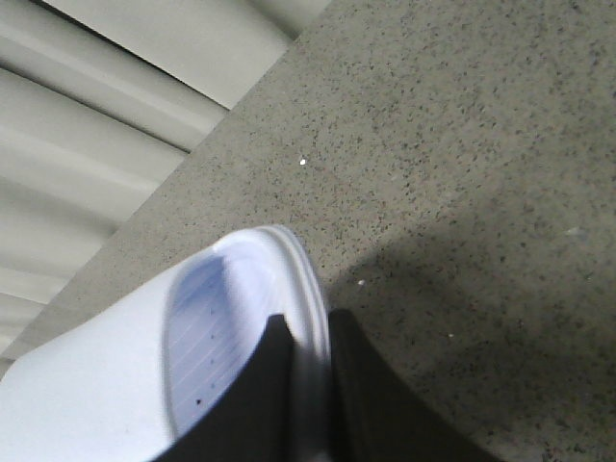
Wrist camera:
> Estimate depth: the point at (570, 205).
The camera is 7.7 inches from the point at (570, 205).
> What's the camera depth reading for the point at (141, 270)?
The depth is 19.9 inches.
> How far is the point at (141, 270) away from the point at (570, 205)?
Somewhere around 16.9 inches.
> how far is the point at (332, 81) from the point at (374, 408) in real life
Just about 12.8 inches.
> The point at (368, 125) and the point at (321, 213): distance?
Roughly 2.6 inches in a straight line.
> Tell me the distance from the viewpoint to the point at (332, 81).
Its depth is about 14.4 inches.
